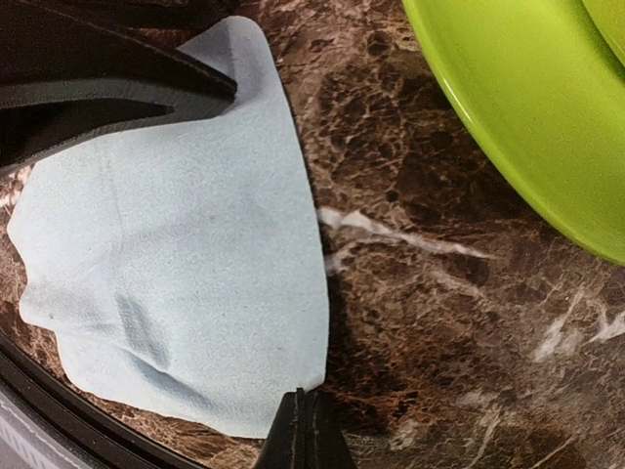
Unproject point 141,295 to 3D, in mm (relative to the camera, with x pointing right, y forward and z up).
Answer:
(-56, 104, -21)

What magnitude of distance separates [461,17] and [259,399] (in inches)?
5.02

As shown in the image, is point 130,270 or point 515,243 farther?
point 130,270

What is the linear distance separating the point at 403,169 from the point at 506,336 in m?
0.060

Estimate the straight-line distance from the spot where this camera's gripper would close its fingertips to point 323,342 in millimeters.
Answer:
21

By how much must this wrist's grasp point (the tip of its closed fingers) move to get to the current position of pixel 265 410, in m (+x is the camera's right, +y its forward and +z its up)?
(-0.013, 0.006, -0.006)

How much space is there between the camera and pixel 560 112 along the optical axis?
0.070 m

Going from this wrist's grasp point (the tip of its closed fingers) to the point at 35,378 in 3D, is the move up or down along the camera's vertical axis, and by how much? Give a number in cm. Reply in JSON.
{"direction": "down", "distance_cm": 2.8}

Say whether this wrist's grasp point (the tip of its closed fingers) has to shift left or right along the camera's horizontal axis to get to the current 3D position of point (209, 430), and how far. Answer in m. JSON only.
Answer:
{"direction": "left", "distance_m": 0.037}

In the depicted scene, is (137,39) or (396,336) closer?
(137,39)

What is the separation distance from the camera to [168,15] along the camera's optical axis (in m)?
0.079

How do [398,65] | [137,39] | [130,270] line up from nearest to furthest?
1. [137,39]
2. [398,65]
3. [130,270]

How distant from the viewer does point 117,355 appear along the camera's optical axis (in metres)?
0.109

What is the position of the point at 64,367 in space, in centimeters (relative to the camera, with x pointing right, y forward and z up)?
(-11.4, 12.3, -6.3)

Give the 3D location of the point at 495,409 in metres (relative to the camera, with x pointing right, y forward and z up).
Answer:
(0.065, 0.089, -0.059)

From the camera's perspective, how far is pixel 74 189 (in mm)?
104

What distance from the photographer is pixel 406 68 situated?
0.082 metres

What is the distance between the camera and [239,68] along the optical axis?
0.290 ft

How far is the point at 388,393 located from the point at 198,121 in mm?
102

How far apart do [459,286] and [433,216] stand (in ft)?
0.071

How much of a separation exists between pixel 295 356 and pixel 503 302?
0.064 m

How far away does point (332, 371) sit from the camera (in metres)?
0.098

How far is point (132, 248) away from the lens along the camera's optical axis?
0.338ft

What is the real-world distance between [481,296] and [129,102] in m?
0.110

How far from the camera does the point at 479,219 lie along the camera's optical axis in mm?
84

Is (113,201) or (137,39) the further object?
(113,201)

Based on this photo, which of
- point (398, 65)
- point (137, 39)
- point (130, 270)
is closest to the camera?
point (137, 39)
